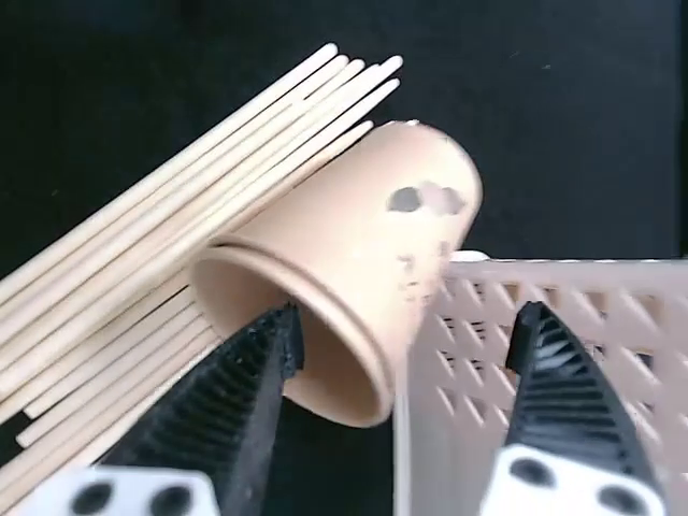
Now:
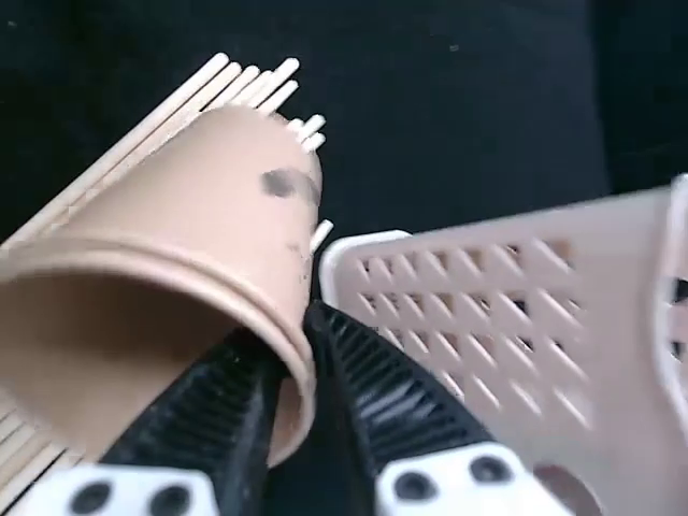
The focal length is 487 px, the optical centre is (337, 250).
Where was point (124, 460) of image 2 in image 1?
on the gripper
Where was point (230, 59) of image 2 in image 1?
[339, 51]
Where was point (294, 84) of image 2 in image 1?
[395, 82]
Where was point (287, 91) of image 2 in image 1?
[387, 90]
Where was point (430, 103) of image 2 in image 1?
[522, 124]
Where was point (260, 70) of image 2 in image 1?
[365, 64]
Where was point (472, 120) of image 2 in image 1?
[560, 148]
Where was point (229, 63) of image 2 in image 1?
[337, 55]
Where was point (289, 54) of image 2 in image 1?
[395, 51]
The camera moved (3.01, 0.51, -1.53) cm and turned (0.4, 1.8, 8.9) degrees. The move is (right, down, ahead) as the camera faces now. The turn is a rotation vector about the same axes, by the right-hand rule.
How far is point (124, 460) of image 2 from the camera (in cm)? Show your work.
In image 1: it moves with the camera, so can't triangulate
Depth by eye ≈ 8.2 cm
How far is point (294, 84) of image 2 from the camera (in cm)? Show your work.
In image 1: (395, 82)
Lens distortion: small
With the camera's turn undone = (395, 82) rotated by (-0.4, -1.8, -8.9) degrees = (353, 80)
Shift in x = 353 - 294 = 59 px
Pixels from centre = 353 - 337 = 16 px
Depth = (focal length * move right - pixels from centre * move ahead) / shift = (487 * 3.01 - 16 * (-1.53)) / 59 = (1465.87 - (-24.48)) / 59 = 1490.35 / 59 = 25.3 cm
